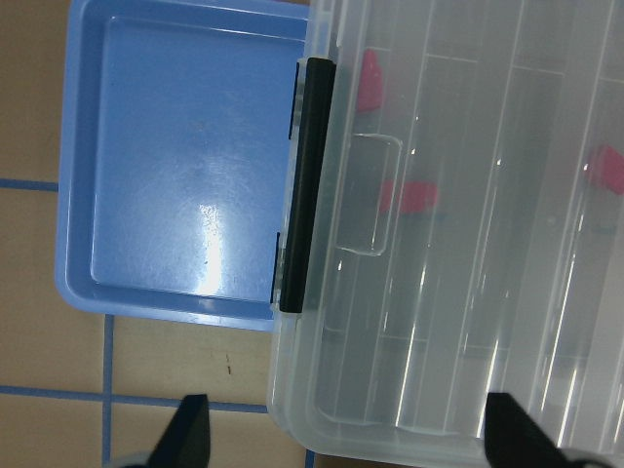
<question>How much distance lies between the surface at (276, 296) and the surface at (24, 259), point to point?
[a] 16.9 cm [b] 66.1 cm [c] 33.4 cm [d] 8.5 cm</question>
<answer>[c]</answer>
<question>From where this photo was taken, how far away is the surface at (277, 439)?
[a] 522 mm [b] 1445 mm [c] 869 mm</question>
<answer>[a]</answer>
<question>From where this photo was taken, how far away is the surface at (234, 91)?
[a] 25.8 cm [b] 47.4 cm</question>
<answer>[b]</answer>
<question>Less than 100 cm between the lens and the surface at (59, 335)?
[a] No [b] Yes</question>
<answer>[b]</answer>
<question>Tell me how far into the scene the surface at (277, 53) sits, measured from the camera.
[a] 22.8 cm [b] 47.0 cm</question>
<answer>[b]</answer>
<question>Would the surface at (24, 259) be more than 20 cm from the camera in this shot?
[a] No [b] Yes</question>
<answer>[b]</answer>
